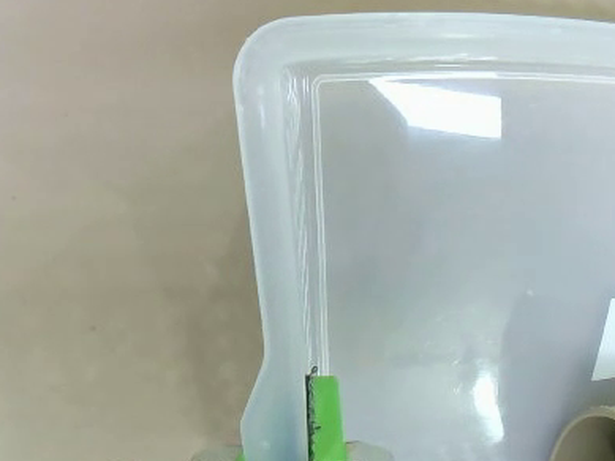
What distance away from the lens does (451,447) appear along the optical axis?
0.664ft

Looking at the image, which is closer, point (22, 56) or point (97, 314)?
point (22, 56)

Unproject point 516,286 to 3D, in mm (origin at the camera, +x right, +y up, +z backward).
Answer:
(69, -18, -181)

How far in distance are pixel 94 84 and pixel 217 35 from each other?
0.040 meters

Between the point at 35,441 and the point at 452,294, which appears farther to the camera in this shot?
the point at 35,441

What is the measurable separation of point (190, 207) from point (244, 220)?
0.017 meters

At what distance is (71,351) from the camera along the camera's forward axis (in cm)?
19.2

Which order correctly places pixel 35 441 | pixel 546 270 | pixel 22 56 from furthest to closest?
1. pixel 35 441
2. pixel 546 270
3. pixel 22 56

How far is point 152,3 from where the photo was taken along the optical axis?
0.154m

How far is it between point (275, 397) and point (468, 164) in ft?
0.301

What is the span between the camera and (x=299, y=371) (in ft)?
0.425

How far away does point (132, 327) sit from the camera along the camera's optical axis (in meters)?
0.189

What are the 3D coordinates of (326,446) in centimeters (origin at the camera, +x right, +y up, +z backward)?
(0.4, -4.5, -11.4)

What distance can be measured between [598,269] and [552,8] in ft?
0.286

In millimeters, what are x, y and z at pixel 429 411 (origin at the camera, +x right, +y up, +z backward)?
(45, -65, -197)

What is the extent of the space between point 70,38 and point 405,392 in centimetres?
16.1

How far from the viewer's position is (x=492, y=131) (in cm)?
16.5

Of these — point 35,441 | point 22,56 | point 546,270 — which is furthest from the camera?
point 35,441

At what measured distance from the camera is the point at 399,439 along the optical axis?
19.2 cm

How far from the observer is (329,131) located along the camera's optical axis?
16.6 centimetres

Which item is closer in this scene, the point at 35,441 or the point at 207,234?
the point at 207,234

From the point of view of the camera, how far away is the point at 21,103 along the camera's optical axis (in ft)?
0.532

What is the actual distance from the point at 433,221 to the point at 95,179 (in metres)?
0.106
